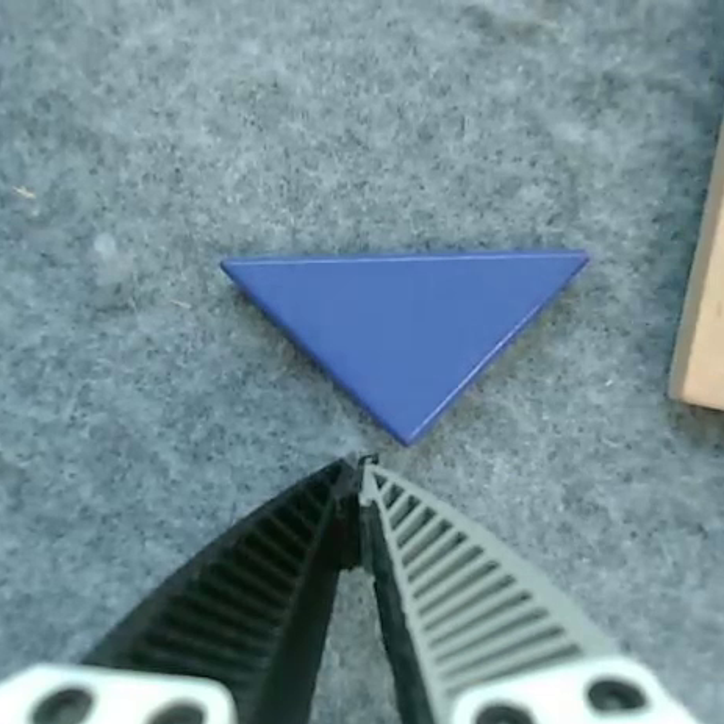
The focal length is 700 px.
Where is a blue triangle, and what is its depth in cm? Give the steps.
Pixel: (407, 321)
Edges: (404, 255), (407, 444)
Span in pixels = √((407 − 404)² + (444 − 255)²) = 189 px
Actual span ≈ 3.1 cm
Distance = focal length × actual span ÷ span in pixels = 700 × 3.1 ÷ 189 = 11.5 cm
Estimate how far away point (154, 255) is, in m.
0.13
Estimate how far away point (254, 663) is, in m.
0.08
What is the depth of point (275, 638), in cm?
8.7
